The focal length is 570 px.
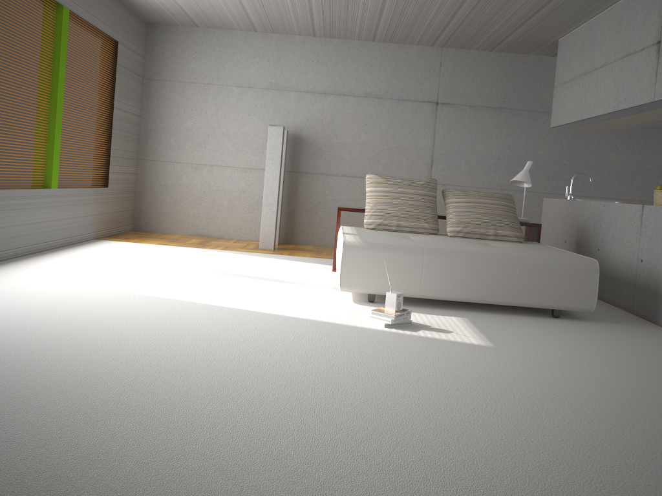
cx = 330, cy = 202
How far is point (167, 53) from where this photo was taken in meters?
8.61

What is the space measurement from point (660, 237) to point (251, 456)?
434cm

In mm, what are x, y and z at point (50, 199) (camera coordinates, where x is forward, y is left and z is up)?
(6081, 2982, 26)

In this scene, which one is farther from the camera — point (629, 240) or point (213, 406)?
point (629, 240)

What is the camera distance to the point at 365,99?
8.62 m

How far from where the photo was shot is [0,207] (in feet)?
17.0

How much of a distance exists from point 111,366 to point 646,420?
2.53 m

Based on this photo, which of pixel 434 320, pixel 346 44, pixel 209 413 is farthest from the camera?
pixel 346 44

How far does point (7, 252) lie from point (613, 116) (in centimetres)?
636

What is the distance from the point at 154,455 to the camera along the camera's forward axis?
1941 millimetres

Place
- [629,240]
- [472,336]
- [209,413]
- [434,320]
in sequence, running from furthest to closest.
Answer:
[629,240], [434,320], [472,336], [209,413]

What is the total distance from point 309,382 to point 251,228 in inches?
238

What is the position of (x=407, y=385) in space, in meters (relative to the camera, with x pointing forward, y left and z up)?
(2.85, -0.38, -0.91)

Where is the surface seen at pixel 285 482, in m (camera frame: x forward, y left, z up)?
(1.84, 0.15, -0.90)

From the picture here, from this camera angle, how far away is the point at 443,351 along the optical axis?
3.50 meters

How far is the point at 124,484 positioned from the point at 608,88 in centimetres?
606

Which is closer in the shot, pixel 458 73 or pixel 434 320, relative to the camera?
pixel 434 320

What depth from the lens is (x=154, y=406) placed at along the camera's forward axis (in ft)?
7.68

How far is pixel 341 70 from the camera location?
28.2 feet

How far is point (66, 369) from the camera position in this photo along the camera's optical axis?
2671 mm

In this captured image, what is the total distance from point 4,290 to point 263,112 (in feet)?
16.8

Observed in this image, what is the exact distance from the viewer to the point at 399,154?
8643 mm

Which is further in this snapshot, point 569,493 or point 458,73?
point 458,73
